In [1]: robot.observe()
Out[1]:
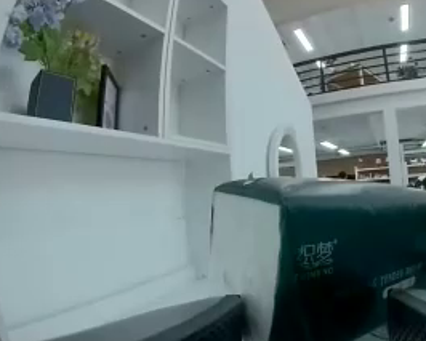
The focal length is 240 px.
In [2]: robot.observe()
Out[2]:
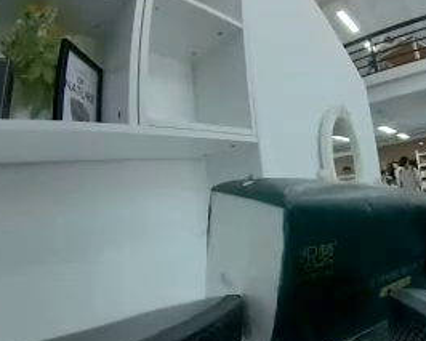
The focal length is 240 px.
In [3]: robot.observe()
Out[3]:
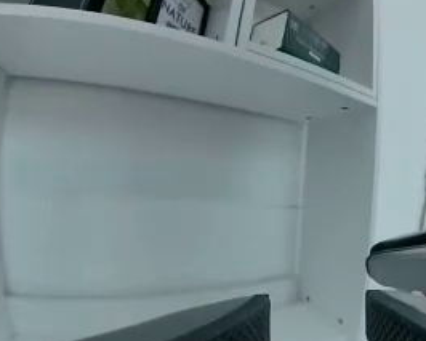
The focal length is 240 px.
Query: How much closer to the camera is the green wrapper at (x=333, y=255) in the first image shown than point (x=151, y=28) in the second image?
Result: 0.52 m
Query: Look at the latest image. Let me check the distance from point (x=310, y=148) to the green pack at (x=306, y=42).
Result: 0.31 m
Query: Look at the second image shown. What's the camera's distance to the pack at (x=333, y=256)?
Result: 0.09 m
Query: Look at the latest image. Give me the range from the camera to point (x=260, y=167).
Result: 0.58 m
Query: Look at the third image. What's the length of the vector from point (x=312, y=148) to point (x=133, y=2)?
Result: 0.51 m
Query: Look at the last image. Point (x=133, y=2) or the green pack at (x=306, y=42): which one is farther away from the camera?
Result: point (x=133, y=2)
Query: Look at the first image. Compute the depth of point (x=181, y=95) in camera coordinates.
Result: 1.05 m
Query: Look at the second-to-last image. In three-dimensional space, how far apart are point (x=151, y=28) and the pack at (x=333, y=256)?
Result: 0.69 m
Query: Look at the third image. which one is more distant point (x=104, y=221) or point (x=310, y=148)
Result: point (x=310, y=148)
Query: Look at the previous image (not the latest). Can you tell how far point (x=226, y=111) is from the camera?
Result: 0.68 m
